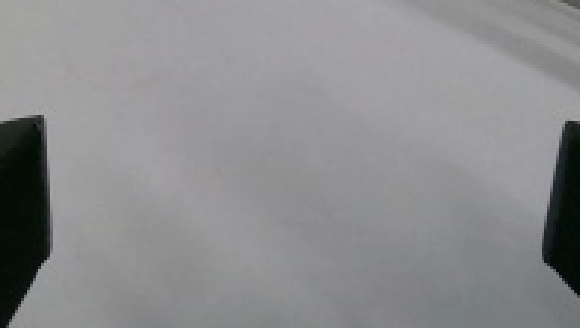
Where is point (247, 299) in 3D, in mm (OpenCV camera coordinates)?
(-10, 29, 142)

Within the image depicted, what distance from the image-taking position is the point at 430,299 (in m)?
0.142

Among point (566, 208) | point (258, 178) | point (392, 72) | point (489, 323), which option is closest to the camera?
point (566, 208)

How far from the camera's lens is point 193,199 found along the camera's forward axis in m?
0.157

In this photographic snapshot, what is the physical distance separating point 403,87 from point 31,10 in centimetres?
11.9

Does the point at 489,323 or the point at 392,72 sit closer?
the point at 489,323

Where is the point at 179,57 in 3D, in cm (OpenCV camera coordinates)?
(-3.3, -3.1, 18.4)

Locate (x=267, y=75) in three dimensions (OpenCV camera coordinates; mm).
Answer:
(-7, -25, 180)

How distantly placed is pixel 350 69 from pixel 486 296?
0.232ft

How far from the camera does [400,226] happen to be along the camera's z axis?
0.501 feet

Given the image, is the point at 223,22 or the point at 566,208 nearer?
the point at 566,208

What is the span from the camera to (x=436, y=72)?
180 millimetres

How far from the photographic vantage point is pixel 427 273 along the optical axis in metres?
0.146

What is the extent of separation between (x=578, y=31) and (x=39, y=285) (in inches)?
6.33

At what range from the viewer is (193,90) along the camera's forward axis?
177mm

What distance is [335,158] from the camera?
6.44 inches

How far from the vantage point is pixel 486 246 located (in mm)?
149

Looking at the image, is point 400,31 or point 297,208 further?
point 400,31

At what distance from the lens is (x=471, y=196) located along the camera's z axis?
0.157 metres

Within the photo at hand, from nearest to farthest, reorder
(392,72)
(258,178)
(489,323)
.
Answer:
(489,323) → (258,178) → (392,72)

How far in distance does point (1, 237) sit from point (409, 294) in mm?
90

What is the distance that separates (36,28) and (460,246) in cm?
13.8

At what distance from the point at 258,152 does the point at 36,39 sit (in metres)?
0.082
